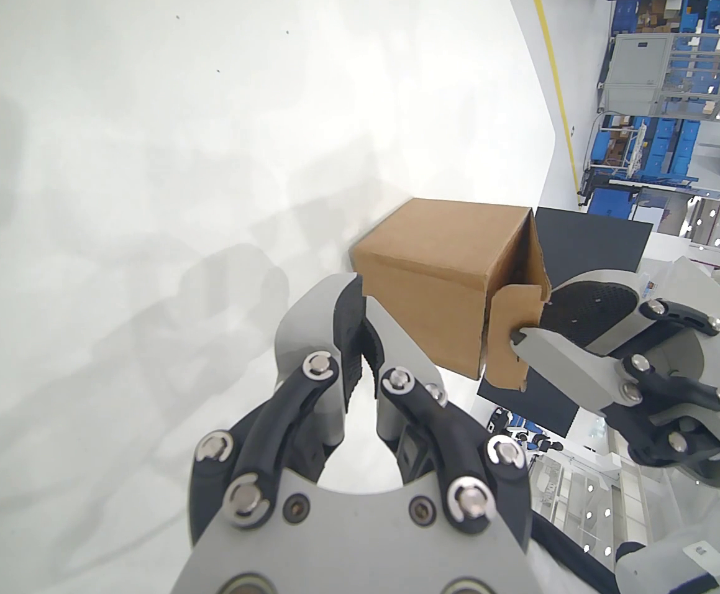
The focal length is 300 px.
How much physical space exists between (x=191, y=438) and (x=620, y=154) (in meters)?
7.622

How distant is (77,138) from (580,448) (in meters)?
7.028

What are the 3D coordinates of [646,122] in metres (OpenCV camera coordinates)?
(5.178, -3.160, 4.960)

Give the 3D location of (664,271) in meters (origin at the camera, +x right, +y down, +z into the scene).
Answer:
(0.980, -0.082, 0.896)

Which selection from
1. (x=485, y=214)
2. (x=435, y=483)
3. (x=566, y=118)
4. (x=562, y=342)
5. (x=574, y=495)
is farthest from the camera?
(x=574, y=495)

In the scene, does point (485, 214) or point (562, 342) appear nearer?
point (562, 342)

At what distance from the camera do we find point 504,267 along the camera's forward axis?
6.19 inches

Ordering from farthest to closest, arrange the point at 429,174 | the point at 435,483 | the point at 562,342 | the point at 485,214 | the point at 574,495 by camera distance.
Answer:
the point at 574,495 → the point at 429,174 → the point at 485,214 → the point at 562,342 → the point at 435,483

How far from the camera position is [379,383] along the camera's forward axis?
0.275 ft

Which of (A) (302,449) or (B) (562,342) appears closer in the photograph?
(A) (302,449)

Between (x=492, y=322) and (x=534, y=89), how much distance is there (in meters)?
0.368

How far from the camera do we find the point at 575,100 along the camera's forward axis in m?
3.473

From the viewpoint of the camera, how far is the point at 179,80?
3.79 inches

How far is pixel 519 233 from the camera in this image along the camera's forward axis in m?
0.168

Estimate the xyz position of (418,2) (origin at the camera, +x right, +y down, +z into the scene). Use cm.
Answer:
(3.5, -17.6, 16.9)

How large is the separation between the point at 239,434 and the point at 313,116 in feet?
0.454

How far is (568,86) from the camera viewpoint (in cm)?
303.1

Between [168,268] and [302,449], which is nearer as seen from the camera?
[302,449]

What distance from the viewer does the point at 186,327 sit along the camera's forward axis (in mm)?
122

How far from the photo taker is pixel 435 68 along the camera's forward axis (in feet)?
0.654

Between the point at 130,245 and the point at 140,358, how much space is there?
0.143 feet

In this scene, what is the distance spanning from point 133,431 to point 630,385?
210 mm

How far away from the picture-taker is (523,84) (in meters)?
0.323
